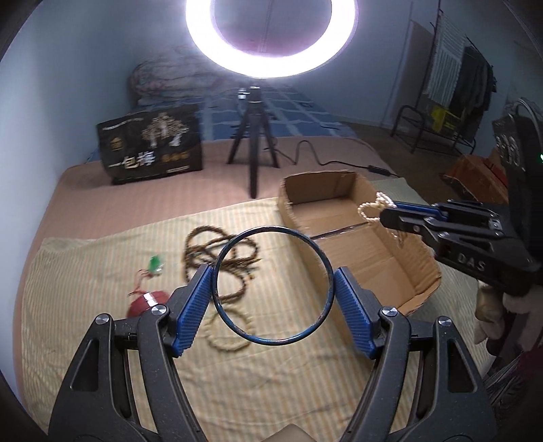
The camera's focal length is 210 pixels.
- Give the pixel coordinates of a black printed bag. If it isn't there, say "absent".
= (153,146)
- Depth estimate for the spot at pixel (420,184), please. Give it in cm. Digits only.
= 115.6
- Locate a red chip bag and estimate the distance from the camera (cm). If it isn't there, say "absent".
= absent
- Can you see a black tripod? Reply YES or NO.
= YES
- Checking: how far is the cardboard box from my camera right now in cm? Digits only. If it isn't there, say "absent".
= 36.7
